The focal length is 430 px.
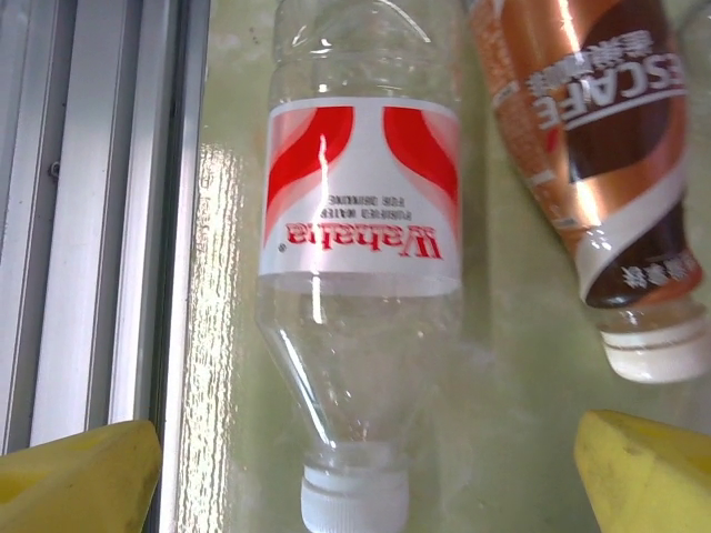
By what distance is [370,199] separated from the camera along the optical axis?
0.112 m

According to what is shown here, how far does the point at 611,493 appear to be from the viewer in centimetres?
8.1

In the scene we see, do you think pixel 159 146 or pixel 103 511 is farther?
pixel 159 146

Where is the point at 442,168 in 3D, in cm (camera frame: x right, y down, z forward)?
(2.3, -2.7, 11.8)

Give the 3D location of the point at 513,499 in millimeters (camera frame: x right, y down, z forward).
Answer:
(57, 86, 158)

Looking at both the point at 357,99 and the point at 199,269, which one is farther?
the point at 199,269

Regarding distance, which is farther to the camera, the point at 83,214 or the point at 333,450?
the point at 83,214

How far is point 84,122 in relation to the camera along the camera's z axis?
17.7cm

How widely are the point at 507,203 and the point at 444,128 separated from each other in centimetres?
6.7

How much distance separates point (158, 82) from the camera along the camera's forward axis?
7.11 inches

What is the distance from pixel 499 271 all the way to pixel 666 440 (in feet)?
0.333

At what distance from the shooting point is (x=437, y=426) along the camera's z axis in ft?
0.530

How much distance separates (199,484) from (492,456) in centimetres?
10.9

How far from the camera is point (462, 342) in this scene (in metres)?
0.167

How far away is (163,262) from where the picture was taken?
0.176 meters

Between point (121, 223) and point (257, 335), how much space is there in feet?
0.239

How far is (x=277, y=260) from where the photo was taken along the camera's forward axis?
0.115 m
